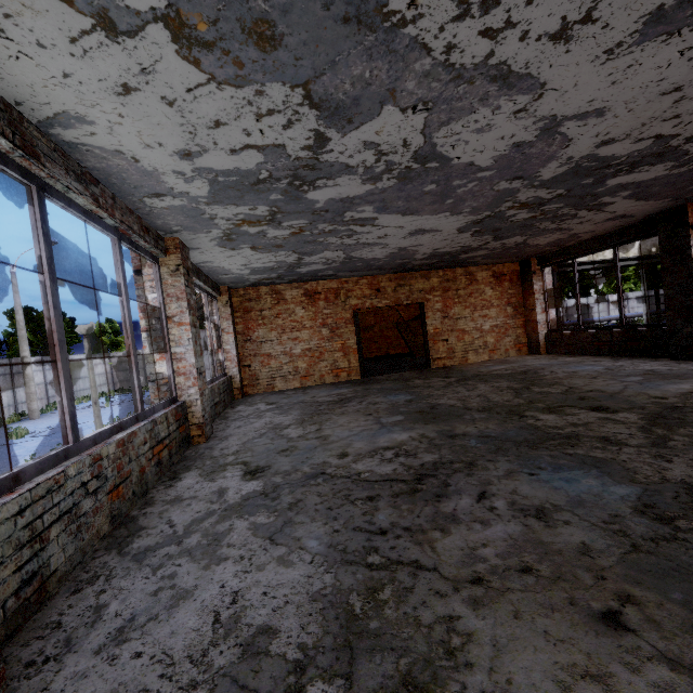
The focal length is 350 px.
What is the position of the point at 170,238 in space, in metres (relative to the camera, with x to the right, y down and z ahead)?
(-2.68, -1.64, 5.29)

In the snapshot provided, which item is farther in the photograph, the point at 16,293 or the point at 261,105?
the point at 16,293

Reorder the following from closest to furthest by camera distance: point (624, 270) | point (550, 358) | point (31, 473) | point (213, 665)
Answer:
1. point (213, 665)
2. point (31, 473)
3. point (550, 358)
4. point (624, 270)

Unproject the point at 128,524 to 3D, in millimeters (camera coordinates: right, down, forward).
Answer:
(-1874, 1530, 2977)

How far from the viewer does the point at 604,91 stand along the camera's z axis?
9.81 feet

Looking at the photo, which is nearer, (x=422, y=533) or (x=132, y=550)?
(x=422, y=533)

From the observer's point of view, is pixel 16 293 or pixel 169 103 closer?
pixel 169 103

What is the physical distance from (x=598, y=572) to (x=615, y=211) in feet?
25.0

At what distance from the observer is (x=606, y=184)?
5.31 metres

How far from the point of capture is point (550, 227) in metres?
7.63

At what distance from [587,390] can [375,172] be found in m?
4.92

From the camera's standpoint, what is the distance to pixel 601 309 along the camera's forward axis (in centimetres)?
4181

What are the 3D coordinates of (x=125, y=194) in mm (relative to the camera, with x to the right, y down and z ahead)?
(-2410, -1656, 3771)

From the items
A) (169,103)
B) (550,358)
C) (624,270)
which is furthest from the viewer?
(624,270)

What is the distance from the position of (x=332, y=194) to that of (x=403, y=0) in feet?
8.35

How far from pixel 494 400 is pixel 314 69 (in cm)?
527

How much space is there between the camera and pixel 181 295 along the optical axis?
532cm

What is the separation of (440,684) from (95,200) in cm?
434

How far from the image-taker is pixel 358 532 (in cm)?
244

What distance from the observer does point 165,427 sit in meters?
4.34

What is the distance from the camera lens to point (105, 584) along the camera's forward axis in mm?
2203

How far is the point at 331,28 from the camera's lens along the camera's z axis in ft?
6.77

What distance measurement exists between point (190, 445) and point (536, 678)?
500cm
